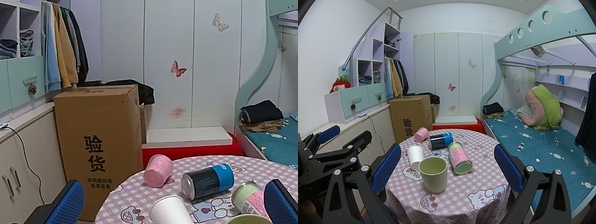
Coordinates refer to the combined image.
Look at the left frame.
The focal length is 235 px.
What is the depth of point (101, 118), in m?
1.189
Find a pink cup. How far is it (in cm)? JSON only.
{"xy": [158, 170], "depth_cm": 56.7}
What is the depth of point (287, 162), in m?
1.234
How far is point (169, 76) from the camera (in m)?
1.884
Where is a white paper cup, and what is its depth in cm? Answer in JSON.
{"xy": [173, 220], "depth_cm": 37.7}
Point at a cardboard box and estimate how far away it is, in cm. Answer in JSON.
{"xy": [97, 144], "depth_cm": 123.2}
